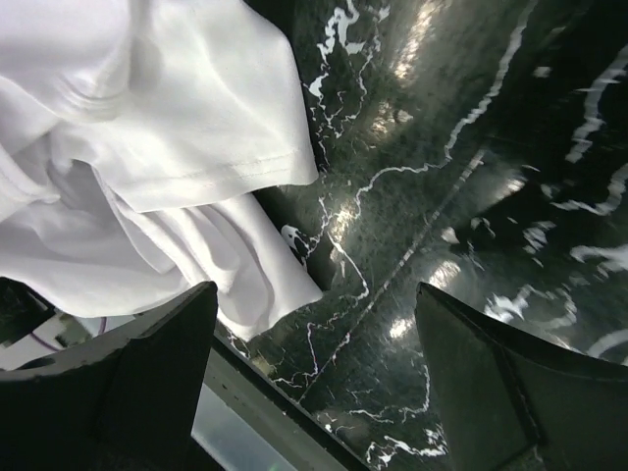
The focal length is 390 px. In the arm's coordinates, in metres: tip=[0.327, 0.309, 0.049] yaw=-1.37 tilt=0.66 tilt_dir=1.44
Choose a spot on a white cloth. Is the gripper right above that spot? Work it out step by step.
White cloth: at (151, 112)
Going straight down, the gripper lands at: (366, 237)
Gap right in the picture: about -0.101 m
Gap up in the picture: about 0.045 m
Picture right, in the arm's axes = (cos(yaw), sin(yaw)) = (cos(-1.37), sin(-1.37)) = (0.199, -0.980)
Picture up, in the arm's axes = (-sin(yaw), cos(yaw)) = (0.980, 0.199)
Move = gap right * picture right + gap up * picture up = -0.101 * (0.199, -0.980) + 0.045 * (0.980, 0.199) = (0.024, 0.108) m
Target = tip + move = (0.327, 0.309) + (0.024, 0.108) = (0.351, 0.417) m
Distance to move = sqrt(0.024^2 + 0.108^2) = 0.111 m
Lined up (within 0.02 m)? 0.111 >= 0.02, so no
